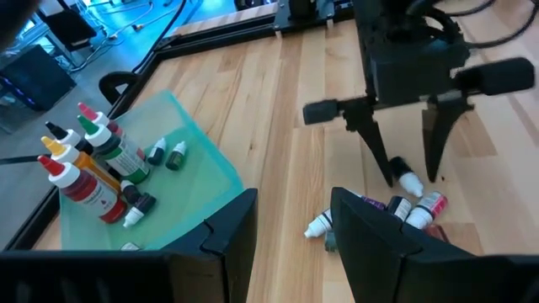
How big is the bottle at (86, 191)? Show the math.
Real span ~ 11.6 cm
Opposite edges: (37, 157), (121, 215)
Apparent span = sqrt((121 - 37)**2 + (215 - 157)**2) = 102 px
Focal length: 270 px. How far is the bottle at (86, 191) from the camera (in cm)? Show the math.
Depth = focal length * real span / apparent span = 270 * 11.6 / 102 = 30.7 cm
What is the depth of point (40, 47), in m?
2.68
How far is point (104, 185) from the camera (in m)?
0.34
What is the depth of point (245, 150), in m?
0.38
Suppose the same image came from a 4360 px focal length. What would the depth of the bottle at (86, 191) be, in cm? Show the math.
Depth = focal length * real span / apparent span = 4360 * 11.6 / 102 = 495.8 cm
